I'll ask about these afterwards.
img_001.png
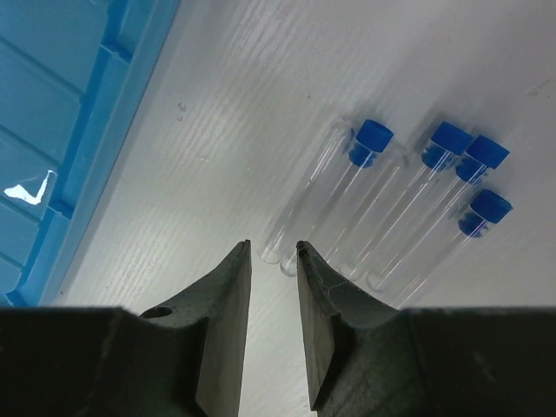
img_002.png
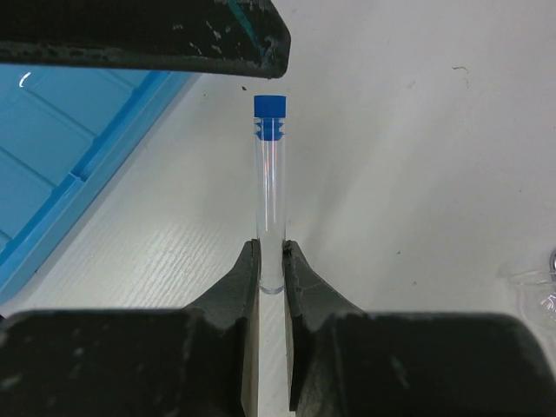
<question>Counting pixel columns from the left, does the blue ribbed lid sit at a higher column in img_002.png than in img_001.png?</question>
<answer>no</answer>
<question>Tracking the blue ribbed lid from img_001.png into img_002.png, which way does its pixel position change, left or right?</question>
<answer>left</answer>
